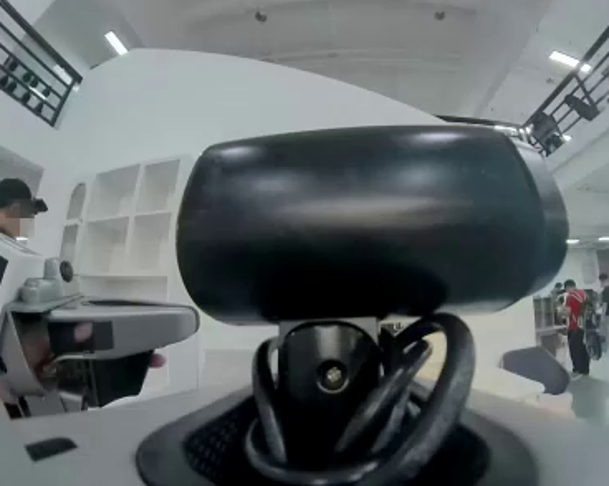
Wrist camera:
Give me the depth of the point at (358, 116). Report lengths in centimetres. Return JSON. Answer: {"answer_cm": 137.0}
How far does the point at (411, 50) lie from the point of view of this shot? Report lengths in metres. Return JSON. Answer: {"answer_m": 3.361}
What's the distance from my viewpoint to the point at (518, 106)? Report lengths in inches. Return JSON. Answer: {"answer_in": 138.5}
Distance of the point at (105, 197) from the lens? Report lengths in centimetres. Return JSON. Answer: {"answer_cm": 125.4}
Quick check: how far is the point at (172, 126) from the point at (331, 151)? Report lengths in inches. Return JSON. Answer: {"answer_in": 74.6}
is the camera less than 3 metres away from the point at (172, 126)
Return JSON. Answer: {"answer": true}
